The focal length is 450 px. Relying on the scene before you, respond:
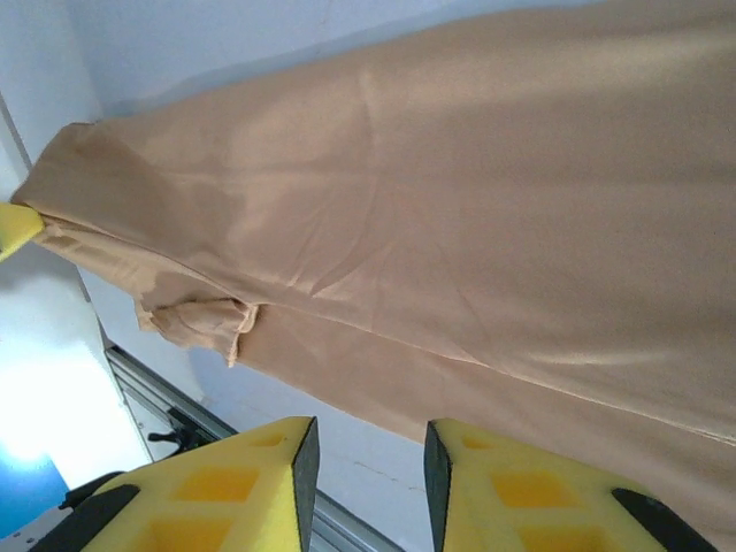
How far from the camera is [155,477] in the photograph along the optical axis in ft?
0.216

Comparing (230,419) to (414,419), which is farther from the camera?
(230,419)

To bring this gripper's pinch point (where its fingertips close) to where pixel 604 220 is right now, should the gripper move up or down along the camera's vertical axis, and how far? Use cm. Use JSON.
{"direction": "up", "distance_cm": 5.1}

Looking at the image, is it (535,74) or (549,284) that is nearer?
(535,74)

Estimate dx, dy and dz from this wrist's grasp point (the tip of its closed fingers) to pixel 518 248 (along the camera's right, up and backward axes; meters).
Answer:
(0.054, 0.043, -0.070)

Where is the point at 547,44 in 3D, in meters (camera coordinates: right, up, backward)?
(0.053, 0.068, -0.131)

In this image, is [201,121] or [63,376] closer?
[201,121]

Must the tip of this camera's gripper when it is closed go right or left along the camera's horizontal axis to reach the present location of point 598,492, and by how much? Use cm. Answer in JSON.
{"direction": "right", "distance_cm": 3.1}

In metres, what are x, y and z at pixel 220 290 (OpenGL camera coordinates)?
(-0.098, -0.010, -0.305)

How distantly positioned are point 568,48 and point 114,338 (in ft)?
2.225

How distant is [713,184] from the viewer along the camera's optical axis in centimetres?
11.9

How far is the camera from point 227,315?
0.315 meters

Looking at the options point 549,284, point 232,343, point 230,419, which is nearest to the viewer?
point 549,284

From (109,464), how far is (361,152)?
2.626 ft

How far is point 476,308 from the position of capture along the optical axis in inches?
7.37

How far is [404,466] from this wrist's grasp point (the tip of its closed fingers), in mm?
202

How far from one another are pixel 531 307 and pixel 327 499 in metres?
0.289

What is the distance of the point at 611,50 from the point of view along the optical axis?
0.400 ft

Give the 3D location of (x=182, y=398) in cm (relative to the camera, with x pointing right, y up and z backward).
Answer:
(-23.2, -15.5, -56.8)

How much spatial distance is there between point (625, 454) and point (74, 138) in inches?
15.57

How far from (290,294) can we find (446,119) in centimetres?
14.7

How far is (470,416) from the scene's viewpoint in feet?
0.712

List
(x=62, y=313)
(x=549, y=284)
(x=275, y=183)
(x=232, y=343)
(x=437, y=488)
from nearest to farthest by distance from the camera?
(x=437, y=488)
(x=549, y=284)
(x=275, y=183)
(x=232, y=343)
(x=62, y=313)

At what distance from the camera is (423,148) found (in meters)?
0.174

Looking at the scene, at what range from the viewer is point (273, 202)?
25.1 centimetres

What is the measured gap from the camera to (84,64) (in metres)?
0.343

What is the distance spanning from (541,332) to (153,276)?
289 mm
